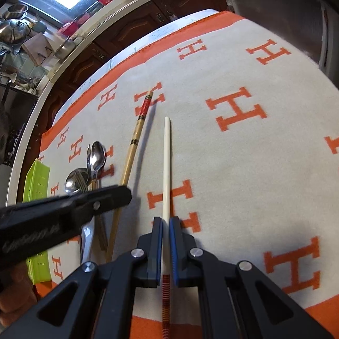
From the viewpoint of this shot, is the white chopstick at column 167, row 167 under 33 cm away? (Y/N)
Y
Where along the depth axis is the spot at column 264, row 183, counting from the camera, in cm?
10.2
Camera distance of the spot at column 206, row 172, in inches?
5.0
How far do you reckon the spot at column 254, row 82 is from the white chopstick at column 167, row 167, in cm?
12.8
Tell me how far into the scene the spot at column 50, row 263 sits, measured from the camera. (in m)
0.218
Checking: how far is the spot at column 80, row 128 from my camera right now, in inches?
11.2
